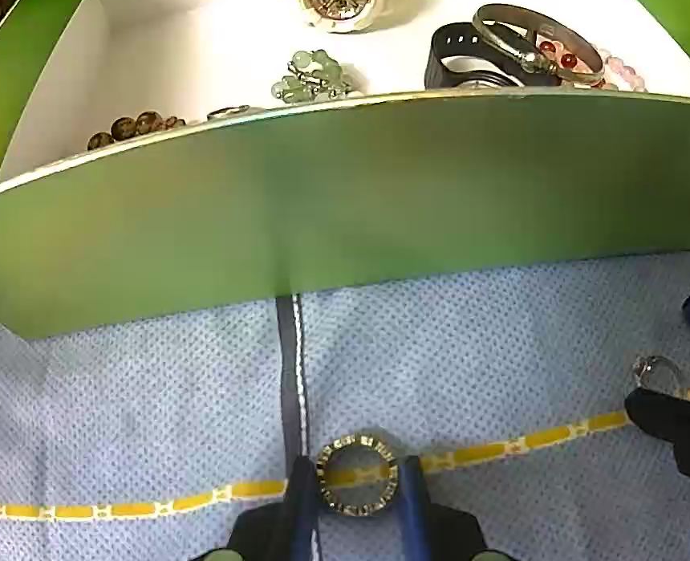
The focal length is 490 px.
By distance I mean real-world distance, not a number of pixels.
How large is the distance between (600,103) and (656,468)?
102 mm

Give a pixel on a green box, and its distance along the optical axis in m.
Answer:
[355, 213], 0.118 m

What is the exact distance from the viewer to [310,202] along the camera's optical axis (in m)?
0.112

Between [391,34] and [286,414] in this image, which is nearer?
[286,414]

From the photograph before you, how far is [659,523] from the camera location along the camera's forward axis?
106 millimetres

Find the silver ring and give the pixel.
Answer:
[653, 364]

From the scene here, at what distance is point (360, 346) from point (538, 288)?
2.34 inches

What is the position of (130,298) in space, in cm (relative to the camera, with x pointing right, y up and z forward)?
(-6.4, -0.4, 13.7)

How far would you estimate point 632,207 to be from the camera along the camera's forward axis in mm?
126

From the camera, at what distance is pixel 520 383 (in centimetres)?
13.3

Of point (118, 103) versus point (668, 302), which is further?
point (118, 103)

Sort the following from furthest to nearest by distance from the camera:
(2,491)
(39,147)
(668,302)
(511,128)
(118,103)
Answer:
(118,103) > (39,147) > (668,302) > (2,491) > (511,128)

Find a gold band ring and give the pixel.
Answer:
[355, 444]

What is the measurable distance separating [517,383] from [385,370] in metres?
0.039

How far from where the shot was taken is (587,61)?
19.1 cm

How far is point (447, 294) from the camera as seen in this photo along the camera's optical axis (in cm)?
14.8

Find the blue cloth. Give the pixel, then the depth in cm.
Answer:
(74, 414), 13.4 cm

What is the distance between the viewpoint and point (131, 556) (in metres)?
0.111

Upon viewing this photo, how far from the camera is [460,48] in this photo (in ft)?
0.649

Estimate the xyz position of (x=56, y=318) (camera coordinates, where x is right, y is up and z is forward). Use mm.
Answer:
(-92, -9, 139)

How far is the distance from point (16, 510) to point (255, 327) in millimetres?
99
